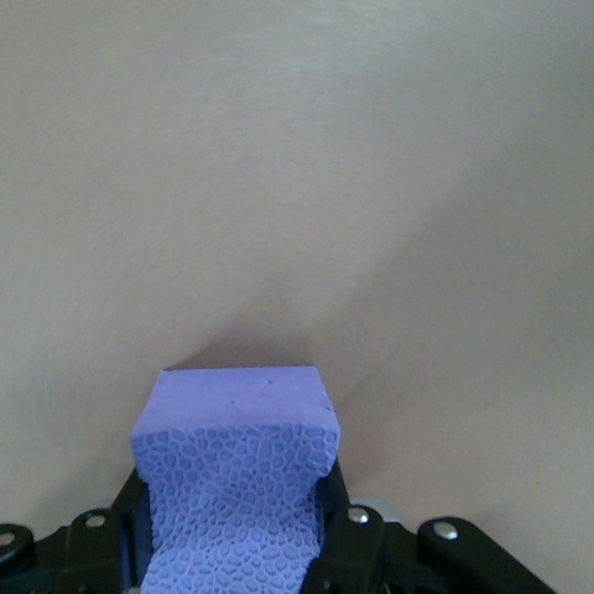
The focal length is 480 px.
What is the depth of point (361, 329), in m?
0.188
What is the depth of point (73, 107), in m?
0.171
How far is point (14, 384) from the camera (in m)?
0.184
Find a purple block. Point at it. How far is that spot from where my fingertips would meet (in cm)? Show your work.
Where the fingertips would meet: at (238, 473), depth ≈ 16.4 cm
Purple block: at (235, 446), depth ≈ 13.2 cm
Forward = object depth - fingertip depth = 13.2 - 16.4 = -3.2 cm
Right of the fingertips ≈ 0.1 cm
Down from the fingertips ≈ -1.9 cm
Straight-line distance = sqrt(forward^2 + right^2 + down^2) = sqrt((-3.2)^2 + 0.1^2 + (-1.9)^2) = 3.7 cm
